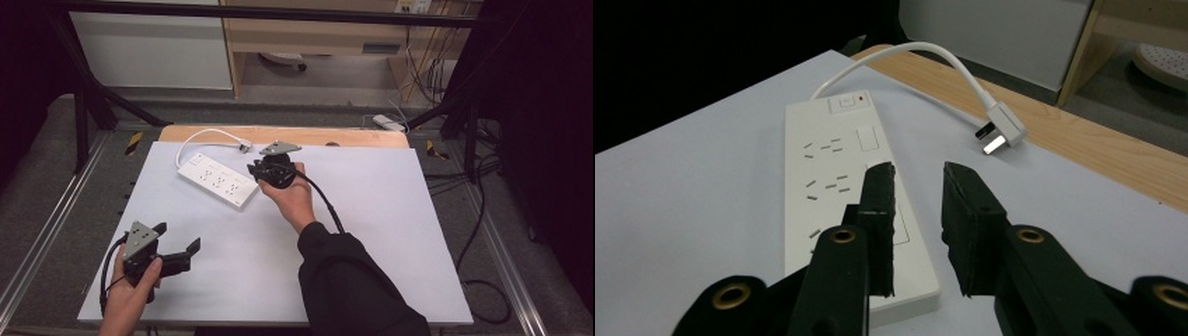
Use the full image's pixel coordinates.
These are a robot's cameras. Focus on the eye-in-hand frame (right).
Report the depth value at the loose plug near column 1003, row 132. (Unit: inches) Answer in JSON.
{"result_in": 9.6}

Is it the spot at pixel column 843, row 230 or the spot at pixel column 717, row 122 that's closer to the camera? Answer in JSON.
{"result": "spot at pixel column 843, row 230"}

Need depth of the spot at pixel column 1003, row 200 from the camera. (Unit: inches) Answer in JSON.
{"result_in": 9.0}

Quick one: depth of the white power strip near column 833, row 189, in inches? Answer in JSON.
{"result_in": 8.5}

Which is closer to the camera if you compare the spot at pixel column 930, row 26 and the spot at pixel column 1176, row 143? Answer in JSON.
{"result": "spot at pixel column 1176, row 143"}

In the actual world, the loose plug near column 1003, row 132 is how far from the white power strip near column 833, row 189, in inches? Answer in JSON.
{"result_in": 5.6}

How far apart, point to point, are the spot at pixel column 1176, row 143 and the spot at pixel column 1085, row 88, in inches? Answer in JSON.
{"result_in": 16.4}

